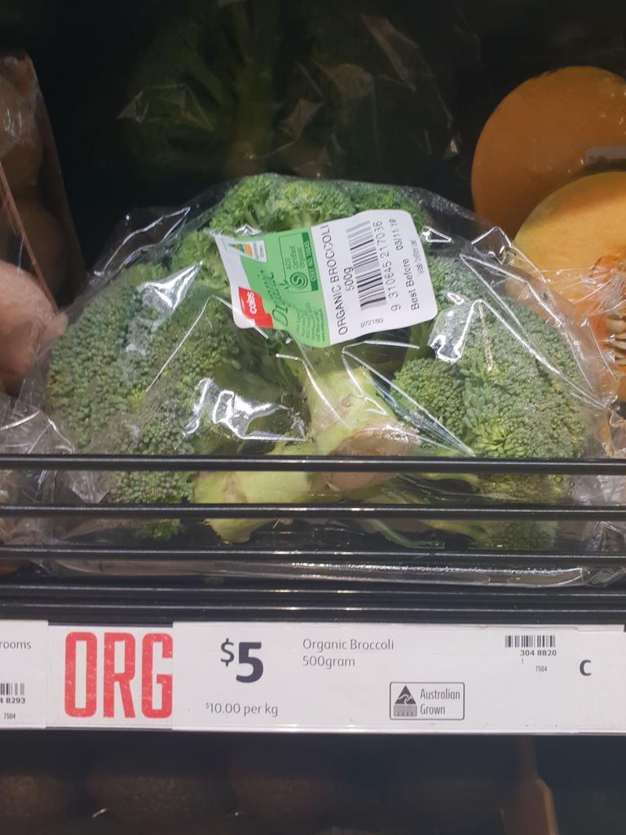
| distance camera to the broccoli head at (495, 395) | 0.493 metres |
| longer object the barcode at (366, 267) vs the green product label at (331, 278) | the green product label |
